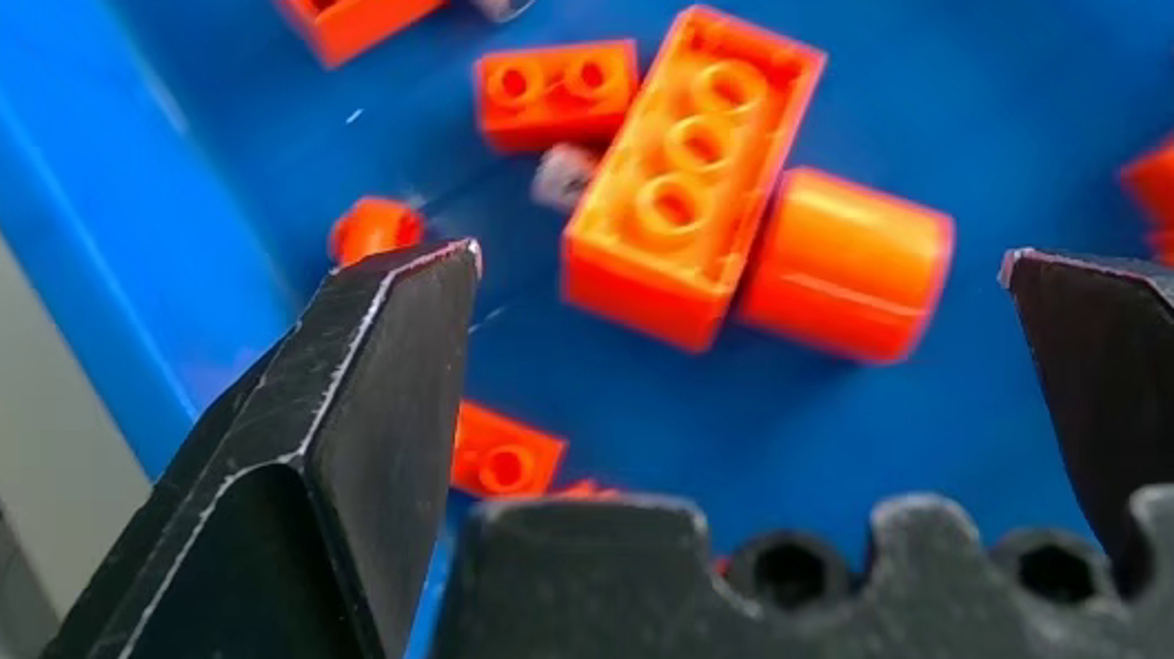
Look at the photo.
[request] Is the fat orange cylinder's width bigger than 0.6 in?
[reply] Yes.
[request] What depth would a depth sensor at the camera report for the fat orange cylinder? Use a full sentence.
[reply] The distance between the camera and the fat orange cylinder comes out to 6.1 in.
